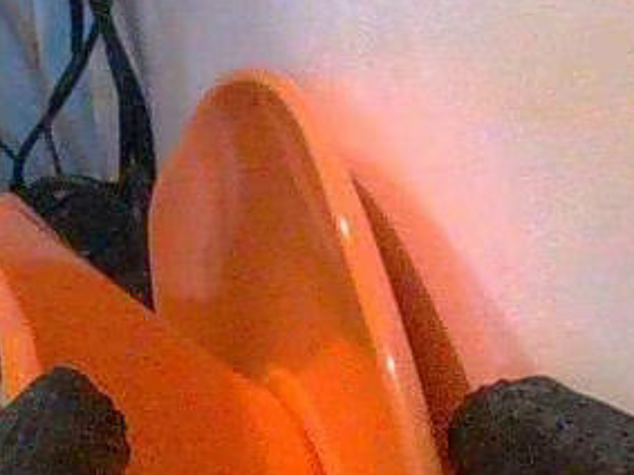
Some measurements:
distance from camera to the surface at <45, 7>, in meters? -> I'd estimate 0.519 meters.
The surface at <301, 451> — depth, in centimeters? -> Around 20.2 centimeters.
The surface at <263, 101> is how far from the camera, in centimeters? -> That's 18.6 centimeters.
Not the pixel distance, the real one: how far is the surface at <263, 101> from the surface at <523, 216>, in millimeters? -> ~85 millimeters
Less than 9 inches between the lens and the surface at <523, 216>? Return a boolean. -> true
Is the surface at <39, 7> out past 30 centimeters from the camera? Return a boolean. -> true
